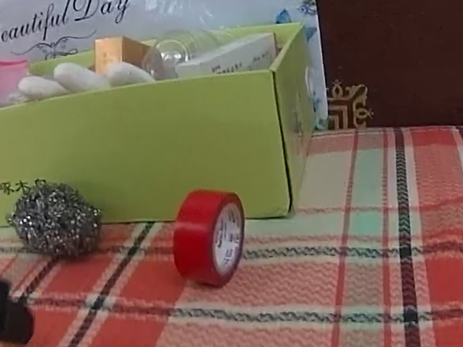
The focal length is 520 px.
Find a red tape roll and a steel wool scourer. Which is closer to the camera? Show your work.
Red tape roll: at (209, 238), depth ≈ 24.3 cm
Steel wool scourer: at (57, 223), depth ≈ 27.2 cm
Depths: 24.3 < 27.2
Closer: red tape roll
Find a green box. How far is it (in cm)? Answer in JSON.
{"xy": [129, 150], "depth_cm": 29.6}
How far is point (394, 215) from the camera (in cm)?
30.0
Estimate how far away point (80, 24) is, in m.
0.418
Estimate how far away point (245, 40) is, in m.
0.361
